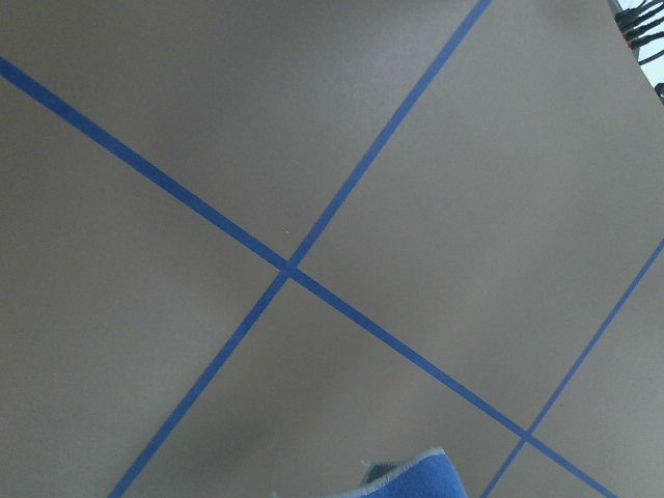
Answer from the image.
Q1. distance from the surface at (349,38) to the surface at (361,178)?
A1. 11.4 cm

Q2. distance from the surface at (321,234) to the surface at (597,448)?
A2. 52.7 cm

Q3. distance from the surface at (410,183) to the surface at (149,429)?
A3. 31.0 cm

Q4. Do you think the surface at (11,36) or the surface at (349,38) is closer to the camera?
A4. the surface at (11,36)

